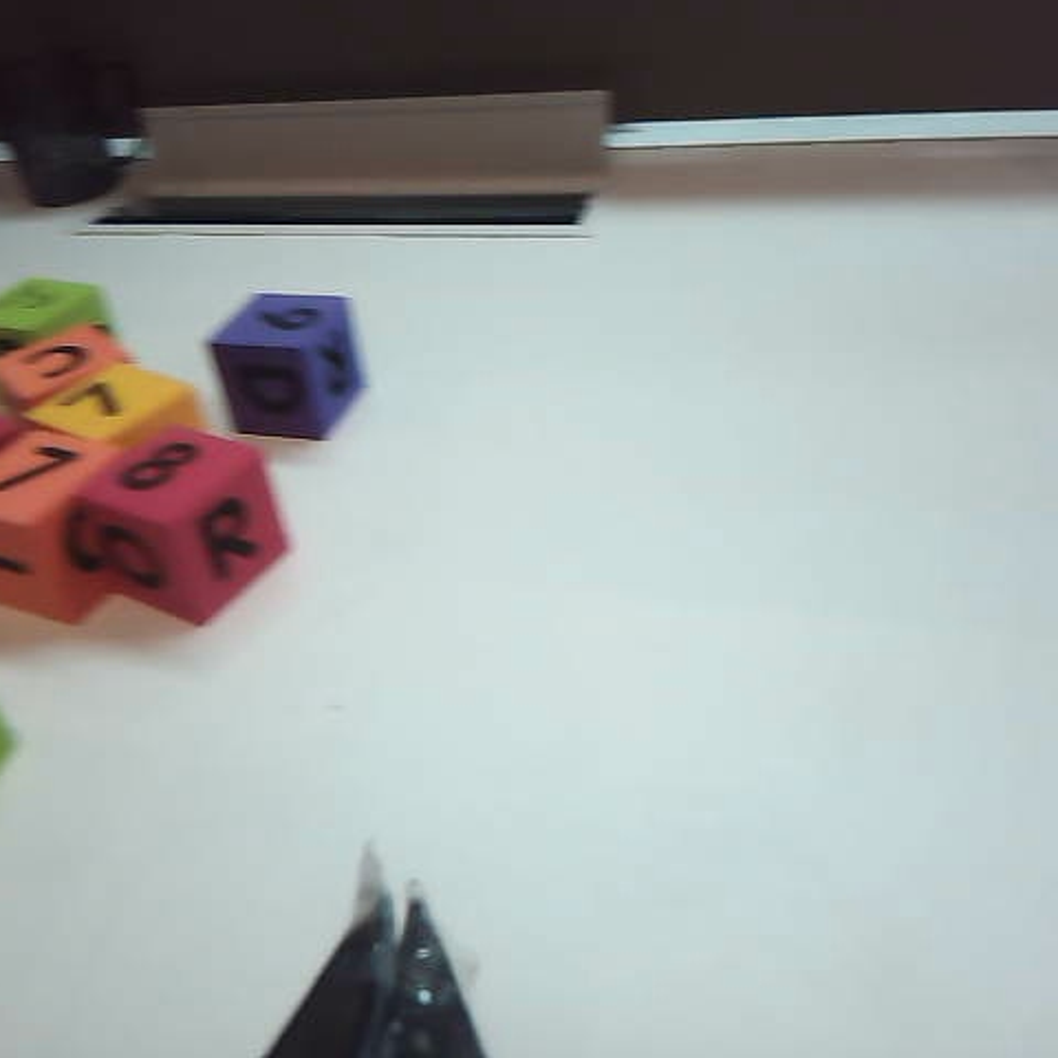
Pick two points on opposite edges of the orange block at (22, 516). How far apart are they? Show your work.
Real size ~ 6.9 cm
Edge pixels: (15, 605), (29, 432)
Size in pixels = sqrt((29 - 15)**2 + (605 - 432)**2) = 174 px
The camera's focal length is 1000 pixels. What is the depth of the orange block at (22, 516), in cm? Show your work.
Depth = focal length * real size / size in pixels = 1000 * 6.9 / 174 = 39.7 cm
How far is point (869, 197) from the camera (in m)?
0.613
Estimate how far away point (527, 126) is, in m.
0.693
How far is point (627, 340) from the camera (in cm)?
51.0
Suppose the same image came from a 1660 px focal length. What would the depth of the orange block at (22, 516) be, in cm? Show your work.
Depth = focal length * real size / size in pixels = 1660 * 6.9 / 174 = 65.8 cm
